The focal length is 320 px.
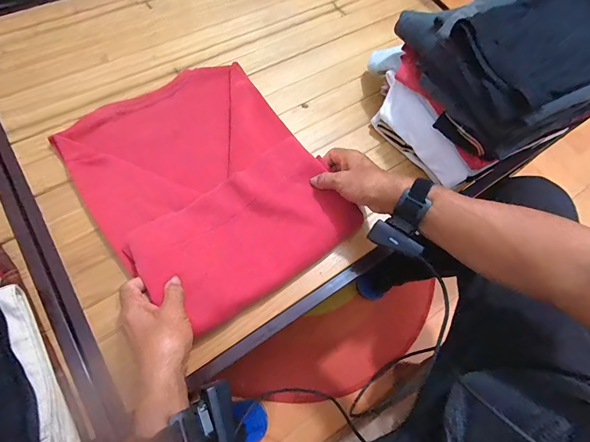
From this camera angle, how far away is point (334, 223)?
478mm

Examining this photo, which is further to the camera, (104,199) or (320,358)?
(320,358)

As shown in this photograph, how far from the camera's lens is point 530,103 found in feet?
1.296

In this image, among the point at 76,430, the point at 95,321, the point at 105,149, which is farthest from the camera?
the point at 105,149

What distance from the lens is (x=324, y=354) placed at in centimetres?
78.3

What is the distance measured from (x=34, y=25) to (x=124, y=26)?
0.167 m

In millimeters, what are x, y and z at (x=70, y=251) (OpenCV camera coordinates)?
(-326, 44, 469)

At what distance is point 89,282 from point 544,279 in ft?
1.801

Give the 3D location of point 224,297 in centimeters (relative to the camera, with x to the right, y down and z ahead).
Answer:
(-9.5, 10.3, 43.4)

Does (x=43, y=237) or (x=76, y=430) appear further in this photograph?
(x=43, y=237)

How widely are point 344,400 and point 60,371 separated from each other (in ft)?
1.891

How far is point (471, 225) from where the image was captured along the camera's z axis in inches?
14.26

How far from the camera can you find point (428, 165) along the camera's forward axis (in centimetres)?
55.0

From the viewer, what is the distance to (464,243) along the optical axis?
374 mm

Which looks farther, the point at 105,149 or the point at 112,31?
the point at 112,31

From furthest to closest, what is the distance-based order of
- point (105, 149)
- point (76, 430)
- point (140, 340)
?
point (105, 149), point (76, 430), point (140, 340)

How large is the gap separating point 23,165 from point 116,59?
0.841 ft

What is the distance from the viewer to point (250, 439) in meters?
0.645

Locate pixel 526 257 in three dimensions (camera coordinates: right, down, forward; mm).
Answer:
(238, 37, 333)

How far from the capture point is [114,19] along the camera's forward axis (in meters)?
0.648

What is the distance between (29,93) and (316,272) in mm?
584

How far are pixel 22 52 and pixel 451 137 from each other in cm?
76.7

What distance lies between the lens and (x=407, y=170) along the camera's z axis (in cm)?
56.6
